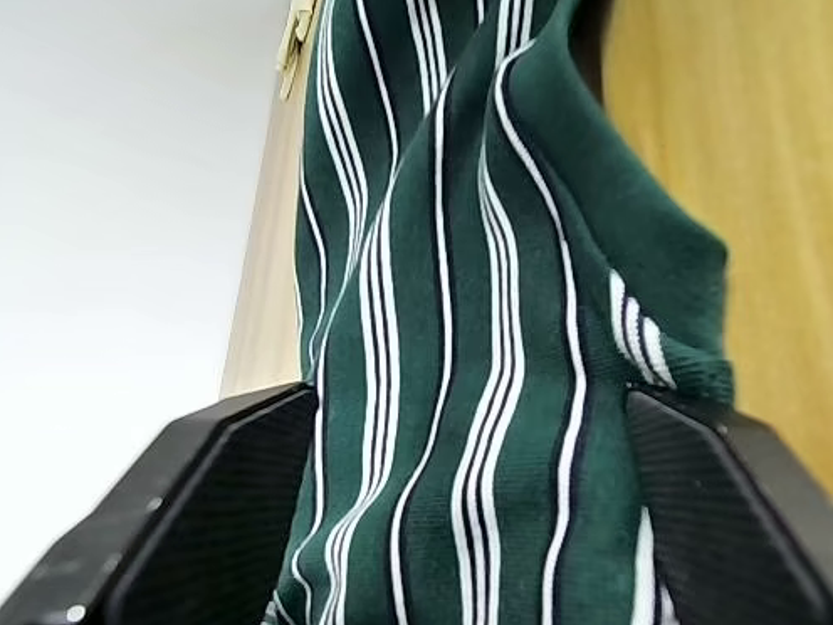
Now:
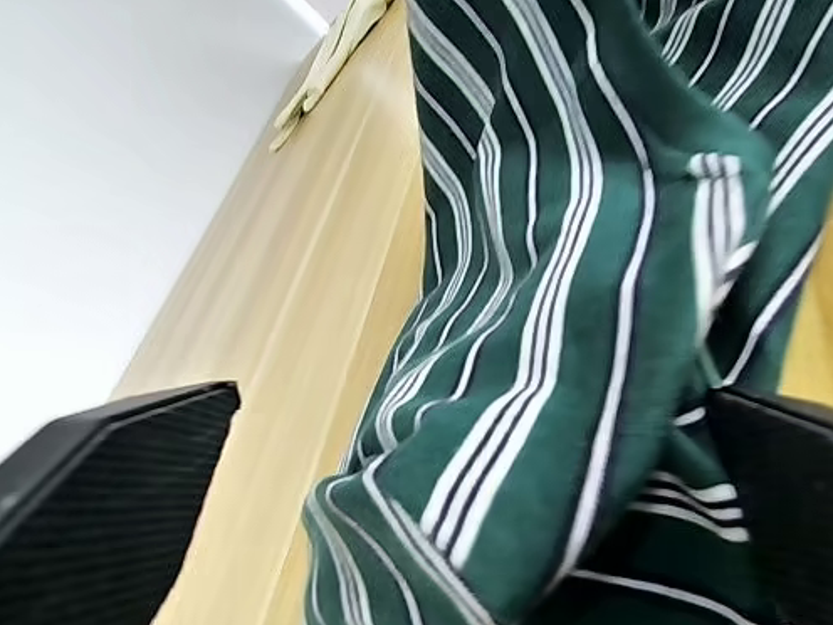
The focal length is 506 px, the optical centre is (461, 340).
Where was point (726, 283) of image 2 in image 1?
moved
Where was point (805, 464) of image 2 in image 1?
on the gripper
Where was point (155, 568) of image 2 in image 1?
on the gripper
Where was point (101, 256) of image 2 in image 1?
[142, 270]
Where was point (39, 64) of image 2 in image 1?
[16, 95]
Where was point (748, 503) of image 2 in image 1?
on the gripper
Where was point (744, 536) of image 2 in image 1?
on the gripper
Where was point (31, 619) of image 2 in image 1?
on the gripper
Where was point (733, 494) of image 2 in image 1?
on the gripper
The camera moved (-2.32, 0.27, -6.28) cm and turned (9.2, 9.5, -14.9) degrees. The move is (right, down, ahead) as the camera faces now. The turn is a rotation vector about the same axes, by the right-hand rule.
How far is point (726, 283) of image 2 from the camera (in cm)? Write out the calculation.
In image 1: it moved, so can't triangulate
Estimated depth ≈ 10.9 cm
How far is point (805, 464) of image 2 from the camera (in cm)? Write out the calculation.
In image 1: it moves with the camera, so can't triangulate
Estimated depth ≈ 6.8 cm
